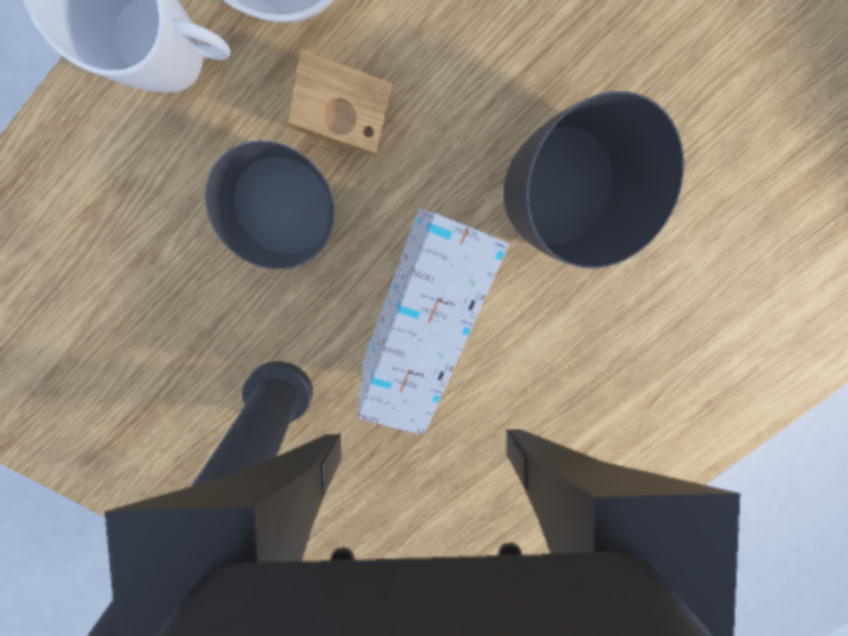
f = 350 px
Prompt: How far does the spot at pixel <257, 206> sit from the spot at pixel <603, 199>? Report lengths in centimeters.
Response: 43.2 cm

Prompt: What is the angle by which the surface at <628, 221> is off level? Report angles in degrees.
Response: 84 degrees

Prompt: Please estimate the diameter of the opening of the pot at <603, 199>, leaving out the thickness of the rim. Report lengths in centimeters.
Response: 16.3 cm

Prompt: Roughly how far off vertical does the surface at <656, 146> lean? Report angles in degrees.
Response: 3 degrees

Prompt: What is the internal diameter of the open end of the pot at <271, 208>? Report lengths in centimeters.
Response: 12.6 cm

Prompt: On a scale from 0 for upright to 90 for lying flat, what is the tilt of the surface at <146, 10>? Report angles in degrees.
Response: 90 degrees

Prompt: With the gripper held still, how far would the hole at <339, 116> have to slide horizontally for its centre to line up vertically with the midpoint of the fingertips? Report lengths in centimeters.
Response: 18.7 cm

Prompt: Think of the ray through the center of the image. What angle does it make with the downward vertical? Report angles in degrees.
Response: 20 degrees

